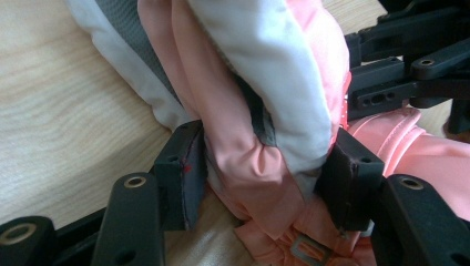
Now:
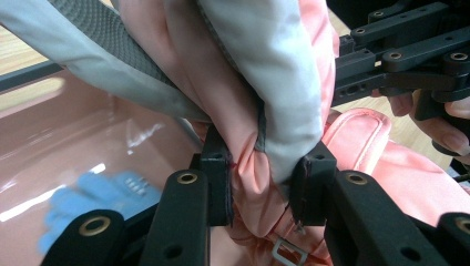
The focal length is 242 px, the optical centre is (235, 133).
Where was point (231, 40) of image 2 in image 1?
moved
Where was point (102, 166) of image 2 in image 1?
out of view
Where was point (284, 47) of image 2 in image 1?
moved
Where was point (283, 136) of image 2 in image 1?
moved
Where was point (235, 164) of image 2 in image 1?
moved
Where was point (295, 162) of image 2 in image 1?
moved
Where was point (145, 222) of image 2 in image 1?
on the gripper
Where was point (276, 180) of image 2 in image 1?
moved
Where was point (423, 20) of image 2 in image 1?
moved
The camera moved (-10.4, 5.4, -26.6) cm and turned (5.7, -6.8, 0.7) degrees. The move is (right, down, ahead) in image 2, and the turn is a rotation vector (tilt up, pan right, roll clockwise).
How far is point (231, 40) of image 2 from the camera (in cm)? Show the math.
Match in image 1: it moved, so can't triangulate
Depth ≈ 6.1 cm
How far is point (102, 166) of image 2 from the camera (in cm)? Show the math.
Match in image 1: out of view, so can't triangulate
Depth ≈ 25.2 cm
